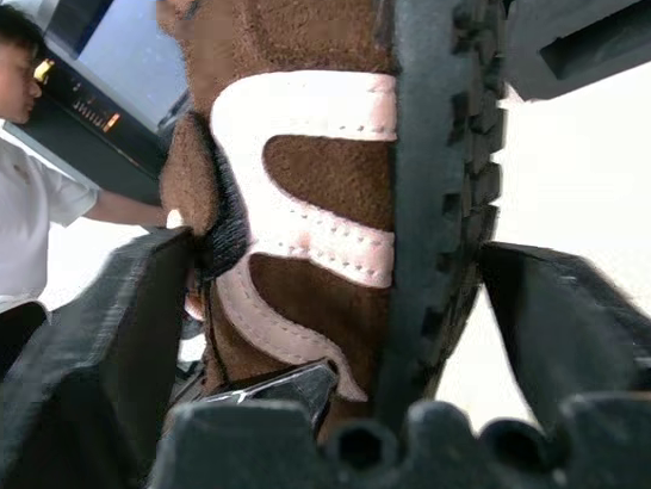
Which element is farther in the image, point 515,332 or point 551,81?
point 551,81

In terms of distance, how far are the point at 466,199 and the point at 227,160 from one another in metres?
0.047

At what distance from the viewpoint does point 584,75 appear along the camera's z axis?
1.336 ft

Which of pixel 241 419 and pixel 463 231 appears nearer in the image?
pixel 241 419

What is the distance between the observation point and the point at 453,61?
0.243ft

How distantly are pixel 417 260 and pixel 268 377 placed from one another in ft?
0.148

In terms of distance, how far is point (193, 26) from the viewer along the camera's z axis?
93 mm

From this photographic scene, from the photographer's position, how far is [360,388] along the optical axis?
104 mm

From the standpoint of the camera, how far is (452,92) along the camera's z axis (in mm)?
76

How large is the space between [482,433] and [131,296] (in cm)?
5.0

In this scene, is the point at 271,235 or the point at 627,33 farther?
the point at 627,33

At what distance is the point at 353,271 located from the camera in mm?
89

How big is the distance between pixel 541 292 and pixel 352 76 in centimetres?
4.8

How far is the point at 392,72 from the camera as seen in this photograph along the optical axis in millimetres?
77

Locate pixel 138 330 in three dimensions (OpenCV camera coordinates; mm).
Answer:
(-27, 12, 67)

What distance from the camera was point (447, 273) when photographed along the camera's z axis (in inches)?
3.32

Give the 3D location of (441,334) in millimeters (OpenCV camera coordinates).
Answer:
(22, 17, 93)

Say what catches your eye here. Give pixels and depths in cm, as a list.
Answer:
- dark ridged rubber sole (435, 123): 7.8 cm
